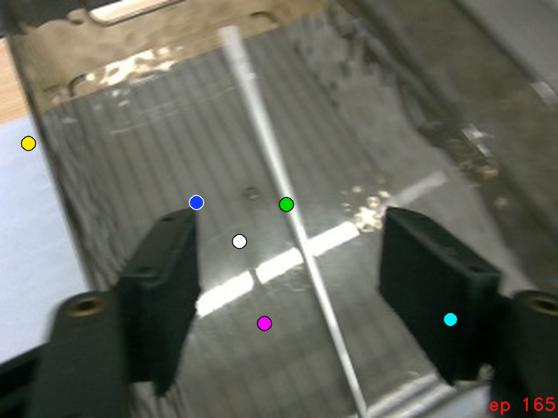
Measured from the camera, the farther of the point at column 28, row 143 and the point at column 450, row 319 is the point at column 28, row 143.
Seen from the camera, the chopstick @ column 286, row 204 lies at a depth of 0.215m.
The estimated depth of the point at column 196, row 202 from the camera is 0.212m.
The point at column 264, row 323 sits 0.190m from the camera.
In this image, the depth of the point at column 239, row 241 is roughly 0.205m.
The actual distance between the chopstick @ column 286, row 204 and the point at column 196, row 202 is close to 0.051m.
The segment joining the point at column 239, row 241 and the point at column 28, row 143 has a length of 0.143m.
